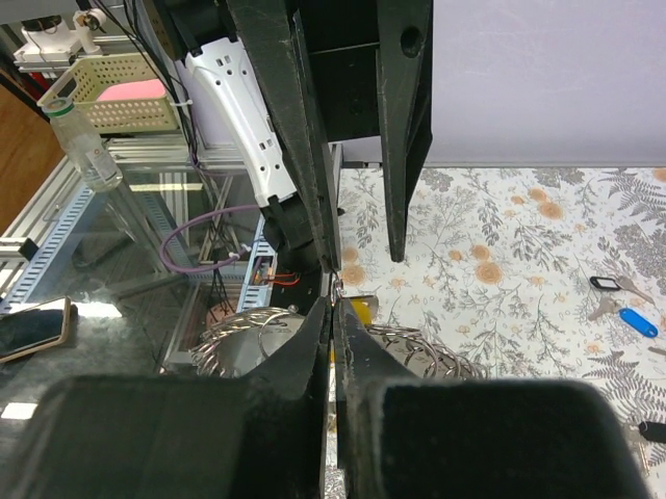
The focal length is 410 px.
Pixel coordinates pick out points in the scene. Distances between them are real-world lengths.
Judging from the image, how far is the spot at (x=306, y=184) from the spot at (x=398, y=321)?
43.2 centimeters

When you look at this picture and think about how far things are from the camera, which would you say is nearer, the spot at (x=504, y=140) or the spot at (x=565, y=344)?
the spot at (x=565, y=344)

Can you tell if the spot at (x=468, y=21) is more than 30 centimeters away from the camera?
yes

